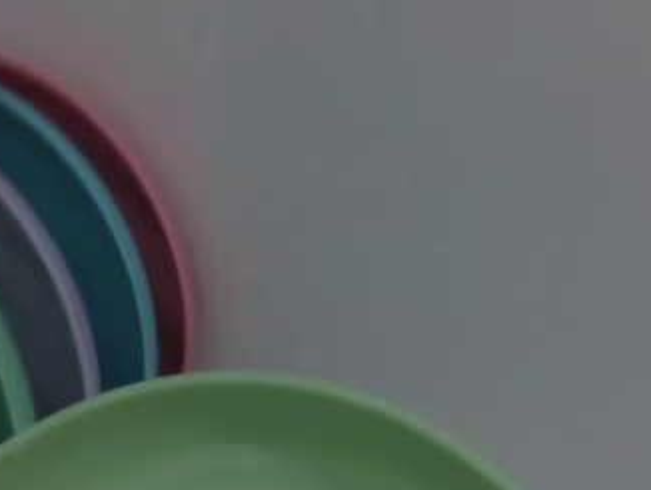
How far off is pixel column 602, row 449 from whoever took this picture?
Approximately 42.8 cm.
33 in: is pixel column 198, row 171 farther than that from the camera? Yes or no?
No.
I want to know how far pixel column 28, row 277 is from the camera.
Approximately 41.9 cm.
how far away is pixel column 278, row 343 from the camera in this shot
Approximately 46.7 cm.
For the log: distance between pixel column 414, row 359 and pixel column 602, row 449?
Approximately 7.5 cm.
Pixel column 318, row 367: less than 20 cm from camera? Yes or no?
No.
